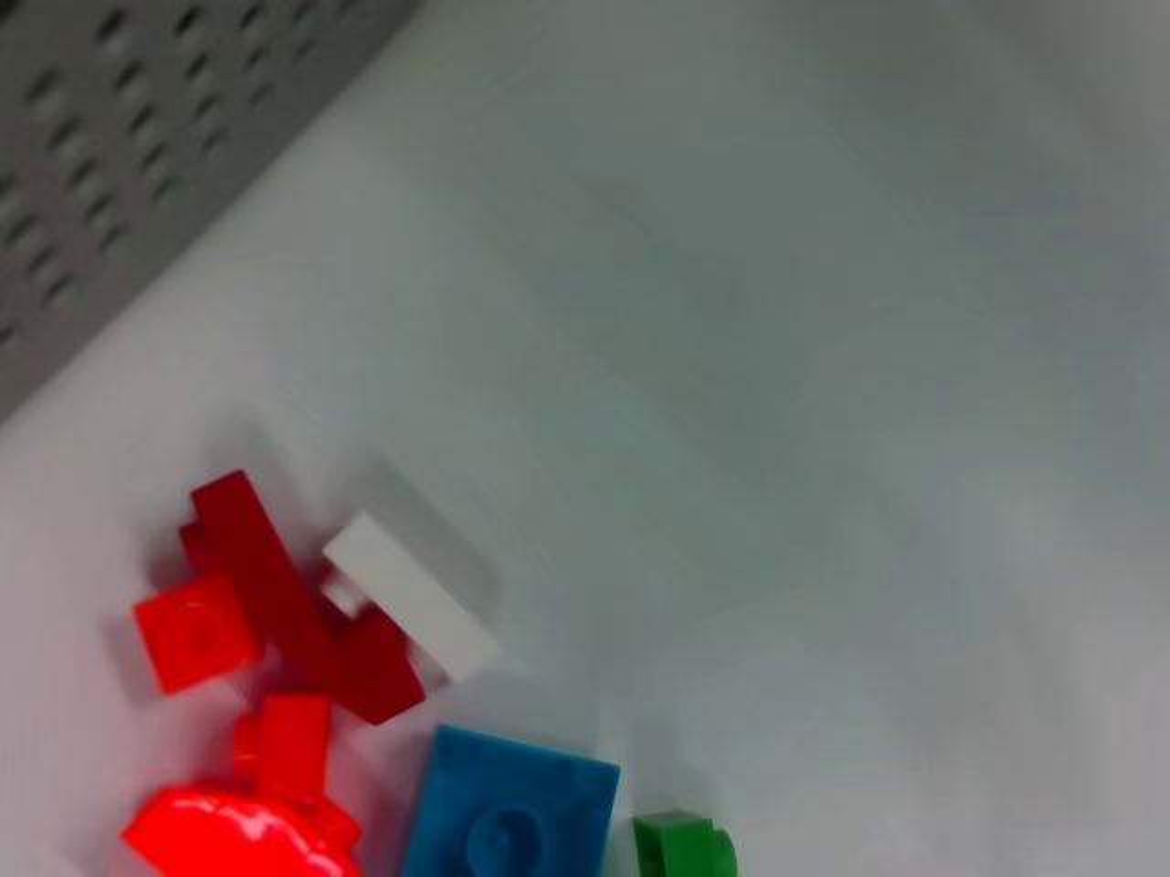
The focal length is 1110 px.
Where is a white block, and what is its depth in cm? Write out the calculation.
Pixel: (372, 558)
Edge pixels: (342, 530), (481, 666)
Size in the image = sqrt((481 - 342)^2 + (666 - 530)^2) = 194 px
Actual size: about 3.2 cm
Distance = focal length * actual size / size in the image = 1110 * 3.2 / 194 = 18.3 cm
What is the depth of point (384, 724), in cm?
19.1
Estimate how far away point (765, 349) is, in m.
0.220
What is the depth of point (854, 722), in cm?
20.8
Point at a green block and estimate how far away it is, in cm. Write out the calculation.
Pixel: (680, 845)
Edge pixels: (637, 844), (732, 844)
Size in the image = 732 - 637 = 95 px
Actual size: about 1.6 cm
Distance = focal length * actual size / size in the image = 1110 * 1.6 / 95 = 18.7 cm
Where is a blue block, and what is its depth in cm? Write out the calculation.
Pixel: (509, 808)
Edge pixels: (423, 800), (606, 843)
Size in the image = sqrt((606 - 423)^2 + (843 - 800)^2) = 188 px
Actual size: about 3.1 cm
Distance = focal length * actual size / size in the image = 1110 * 3.1 / 188 = 18.3 cm
